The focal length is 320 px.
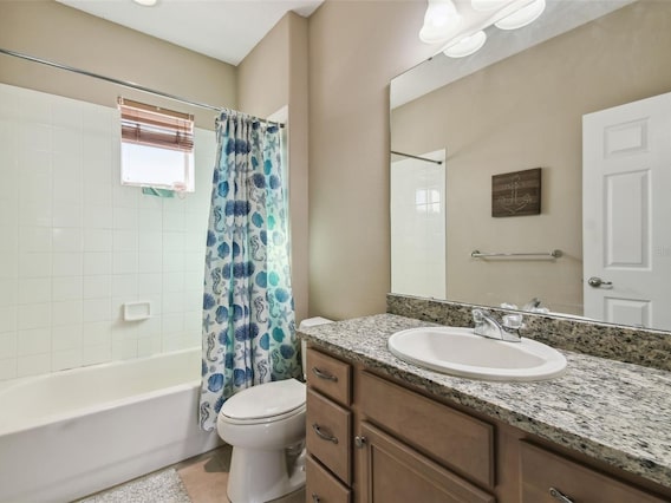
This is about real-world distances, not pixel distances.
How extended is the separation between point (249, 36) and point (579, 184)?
2.31 m

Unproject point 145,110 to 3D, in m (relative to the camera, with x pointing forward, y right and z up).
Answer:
(2.26, -1.37, 1.01)

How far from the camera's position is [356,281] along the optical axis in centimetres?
183

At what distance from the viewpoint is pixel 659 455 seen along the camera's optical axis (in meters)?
0.51

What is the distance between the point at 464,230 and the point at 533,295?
1.15 ft

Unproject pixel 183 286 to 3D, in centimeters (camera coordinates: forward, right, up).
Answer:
(245, -118, -27)

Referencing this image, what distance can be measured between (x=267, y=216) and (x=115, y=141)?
1.21m

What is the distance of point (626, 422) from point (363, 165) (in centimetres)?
144

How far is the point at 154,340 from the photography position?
2.30 metres

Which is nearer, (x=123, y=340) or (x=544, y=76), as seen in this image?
(x=544, y=76)

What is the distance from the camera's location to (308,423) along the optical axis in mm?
1222

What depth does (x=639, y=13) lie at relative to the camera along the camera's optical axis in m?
0.96

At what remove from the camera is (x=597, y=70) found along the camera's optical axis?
102cm

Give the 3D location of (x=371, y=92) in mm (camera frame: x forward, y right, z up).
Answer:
(1714, 185, 835)

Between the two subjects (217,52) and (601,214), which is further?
(217,52)

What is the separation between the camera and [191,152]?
2457 millimetres

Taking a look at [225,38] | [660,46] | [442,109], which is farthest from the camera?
[225,38]

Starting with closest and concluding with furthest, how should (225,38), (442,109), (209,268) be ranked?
(442,109) < (209,268) < (225,38)

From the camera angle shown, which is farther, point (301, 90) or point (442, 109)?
point (301, 90)

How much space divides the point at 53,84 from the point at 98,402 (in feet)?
6.71

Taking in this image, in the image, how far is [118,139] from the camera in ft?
7.12

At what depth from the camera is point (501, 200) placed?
4.11ft

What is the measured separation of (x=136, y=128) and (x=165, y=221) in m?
0.68
